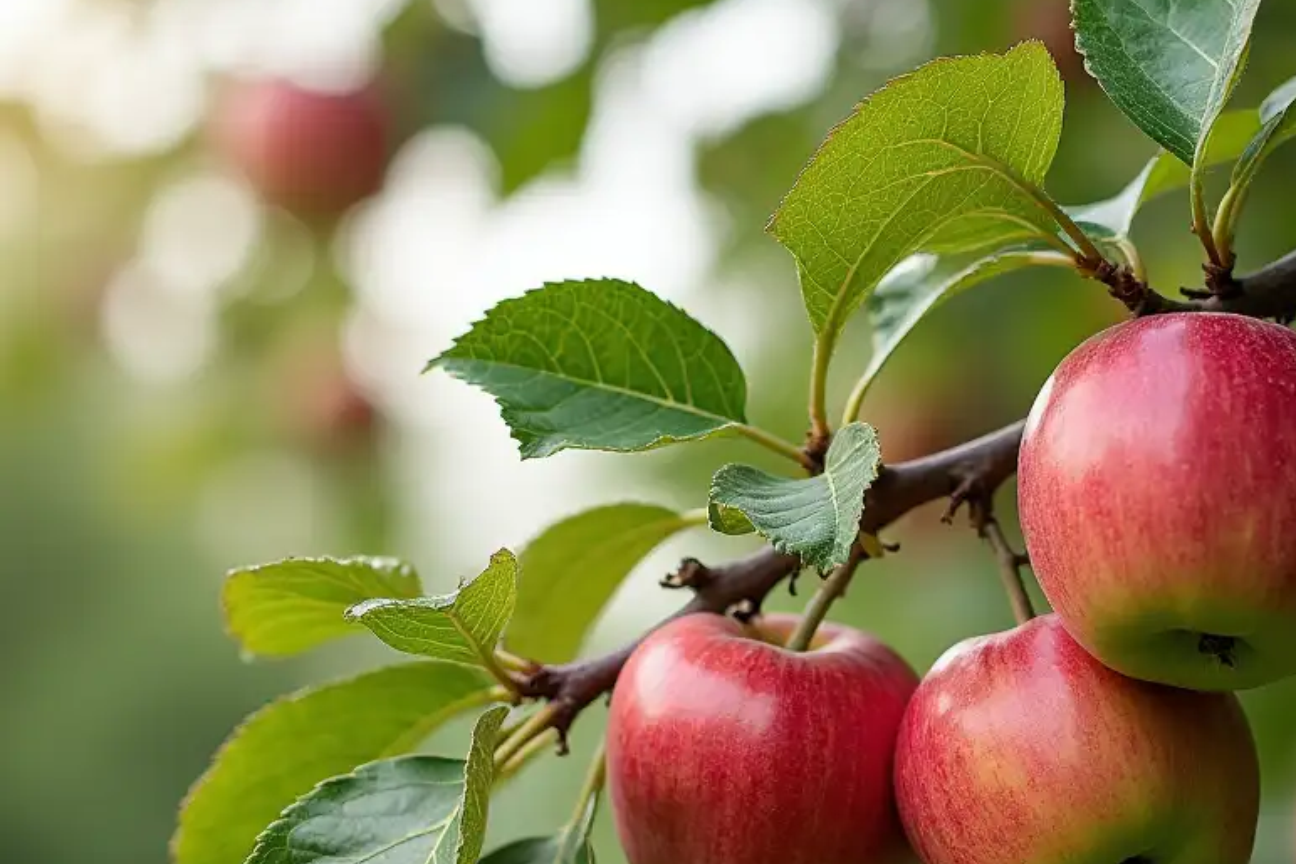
**Range to the apple stem at pixel (1008, 567) in mm?**
Around 534 mm

**Range to the apple at pixel (1202, 497) in mm?**
Around 463 mm

**Range to the apple cluster in mm?**
Around 501 mm

